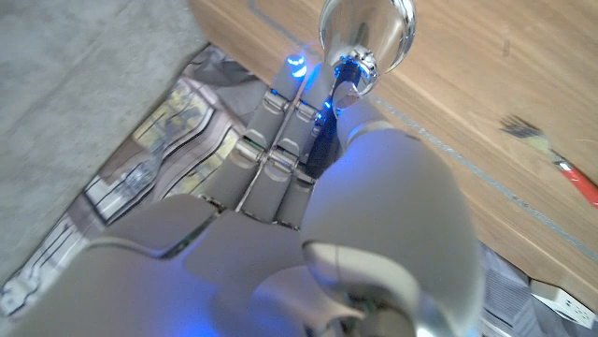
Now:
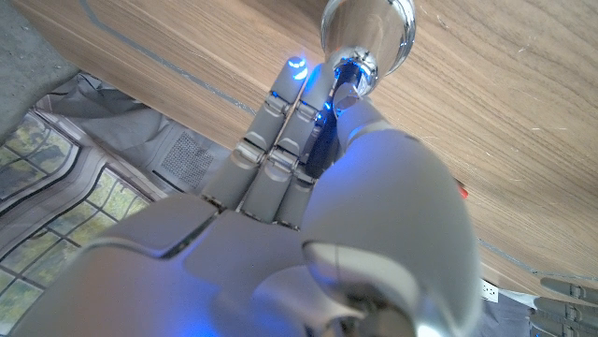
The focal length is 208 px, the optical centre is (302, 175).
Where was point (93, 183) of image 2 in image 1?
[220, 140]
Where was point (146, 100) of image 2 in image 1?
[259, 72]
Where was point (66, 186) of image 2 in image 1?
[202, 140]
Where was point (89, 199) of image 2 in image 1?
[217, 153]
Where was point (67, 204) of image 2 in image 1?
[205, 154]
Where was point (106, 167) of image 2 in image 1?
[231, 128]
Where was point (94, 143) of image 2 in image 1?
[223, 108]
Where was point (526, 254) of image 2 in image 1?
out of view
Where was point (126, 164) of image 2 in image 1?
[243, 127]
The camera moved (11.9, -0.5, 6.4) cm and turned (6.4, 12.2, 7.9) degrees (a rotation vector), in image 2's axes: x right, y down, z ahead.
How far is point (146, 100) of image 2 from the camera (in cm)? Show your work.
In image 1: (259, 72)
Lens distortion: small, but non-square pixels can throw off triangulation
Estimated depth ≈ 55.3 cm
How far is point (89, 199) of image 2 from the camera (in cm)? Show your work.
In image 1: (217, 153)
Lens distortion: small
Without the rotation = (217, 153) rotated by (-6.4, -12.2, -7.9) degrees = (159, 192)
Disparity in x = 159 - 89 = 70 px
Pixels from centre = 159 - 302 = -143 px
Depth = (focal length × move right - pixels from centre × move ahead) / disparity = (208 × 11.9 - (-143) × 6.4) / 70 = (2475.2 - (-915.2)) / 70 = 3390.4 / 70 = 48.4 cm
